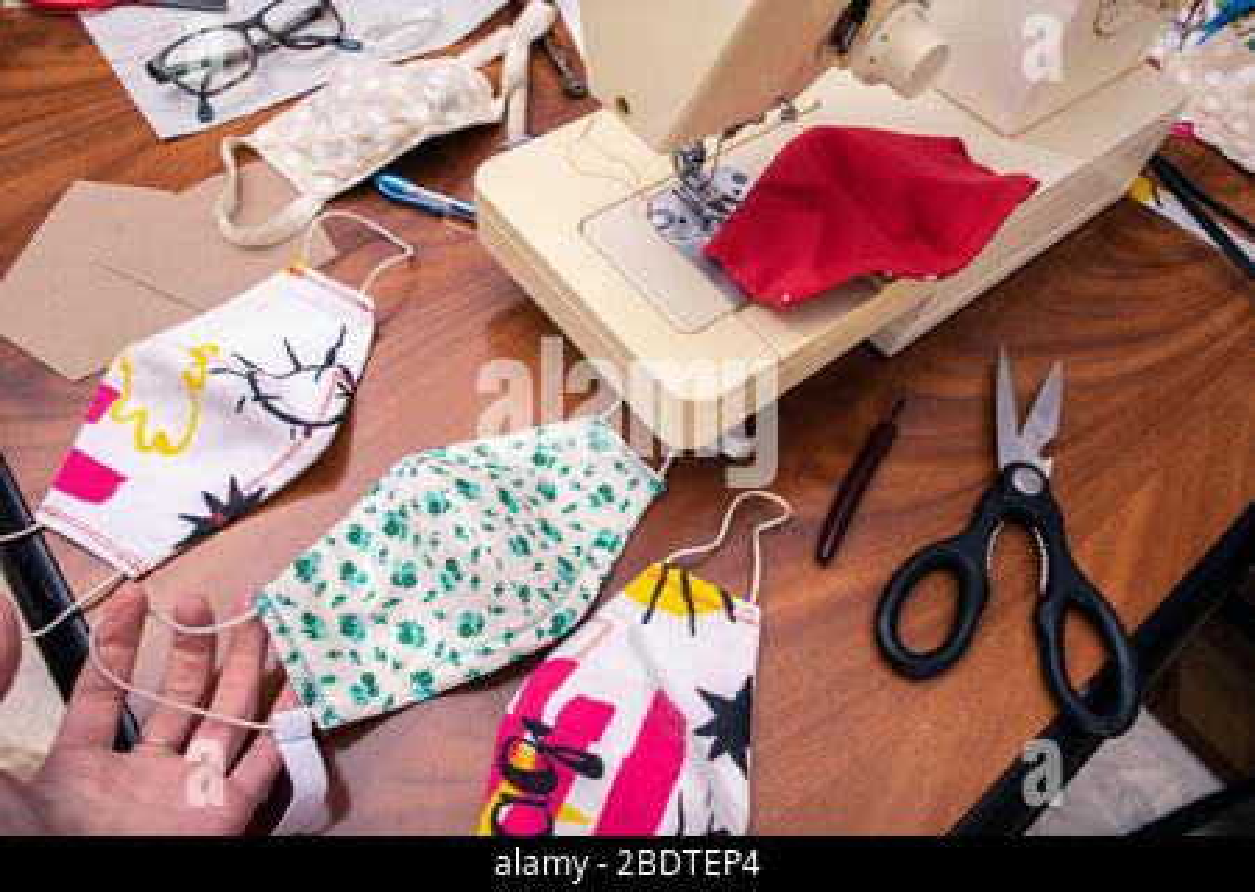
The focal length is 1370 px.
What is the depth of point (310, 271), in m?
0.796
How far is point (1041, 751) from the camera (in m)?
0.688
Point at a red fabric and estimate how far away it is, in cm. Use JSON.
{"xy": [863, 213], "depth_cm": 74.0}
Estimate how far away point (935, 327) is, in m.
0.835
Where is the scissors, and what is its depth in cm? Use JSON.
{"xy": [1055, 570], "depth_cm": 72.5}
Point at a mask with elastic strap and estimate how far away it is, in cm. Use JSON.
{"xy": [439, 581], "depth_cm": 68.7}
